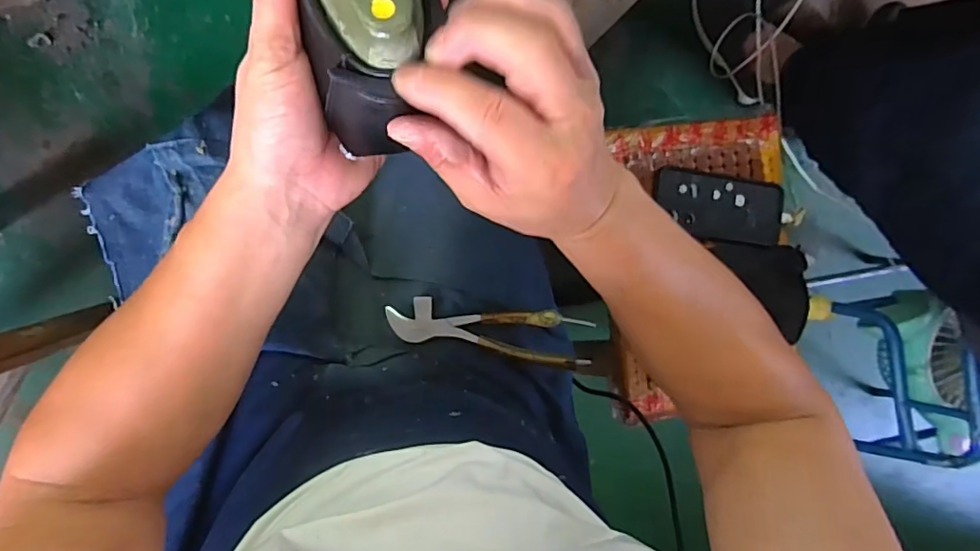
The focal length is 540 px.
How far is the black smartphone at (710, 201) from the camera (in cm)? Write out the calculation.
Opposite edges: (653, 197), (782, 220)
Actual span parallel to the image plane ≈ 16.2 cm
Span in pixels = sqrt((782 - 653)^2 + (220 - 197)^2) = 131 px
Distance = focal length * actual span / span in pixels = 540 * 16.2 / 131 = 66.8 cm
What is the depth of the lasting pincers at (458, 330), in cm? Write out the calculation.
Opposite edges: (390, 327), (590, 362)
Actual span parallel to the image plane ≈ 19.8 cm
Span in pixels = sqrt((590 - 390)^2 + (362 - 327)^2) = 203 px
Distance = focal length * actual span / span in pixels = 540 * 19.8 / 203 = 52.7 cm
